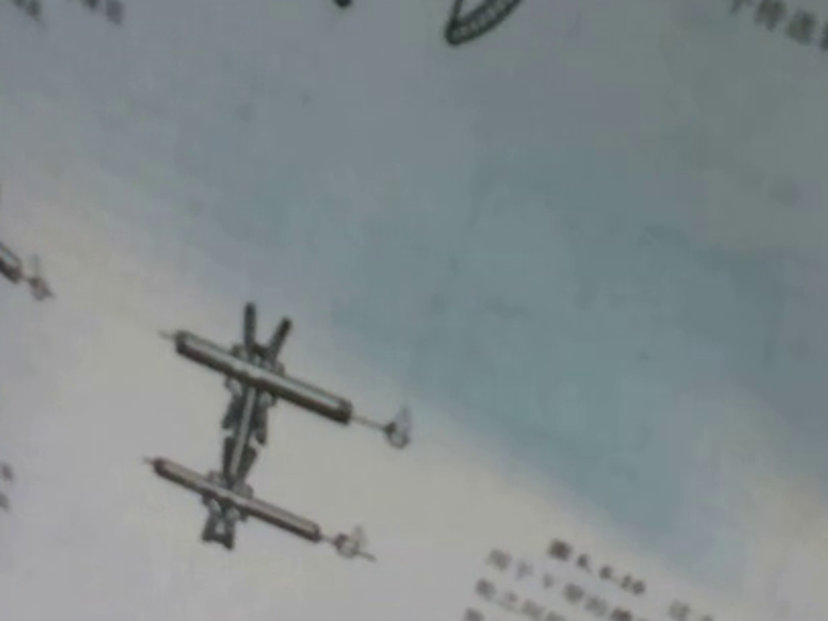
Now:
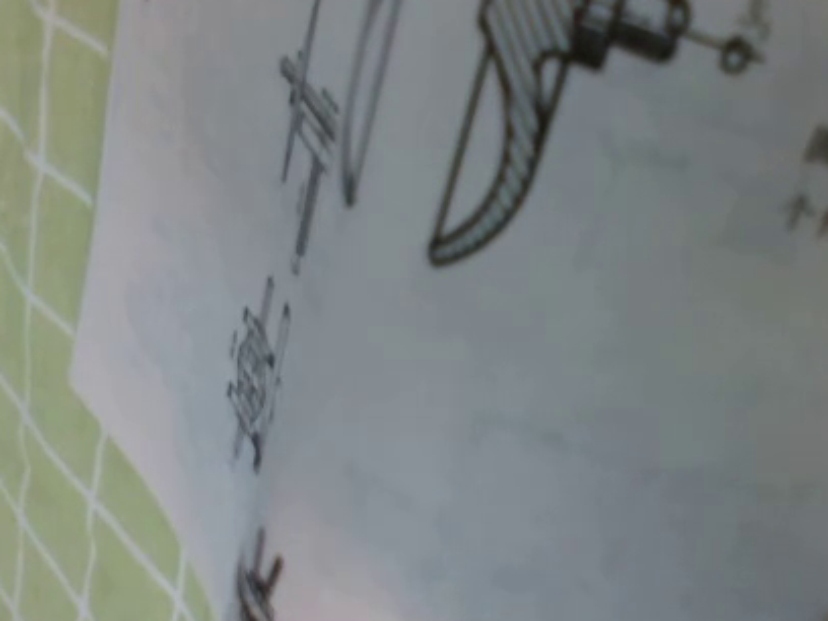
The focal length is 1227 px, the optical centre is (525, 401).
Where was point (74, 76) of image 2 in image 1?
out of view
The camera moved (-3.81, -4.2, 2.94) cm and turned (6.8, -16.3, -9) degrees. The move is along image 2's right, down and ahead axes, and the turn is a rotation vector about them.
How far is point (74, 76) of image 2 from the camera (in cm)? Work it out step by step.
Match in image 1: out of view, so can't triangulate
Depth by eye: about 32.0 cm
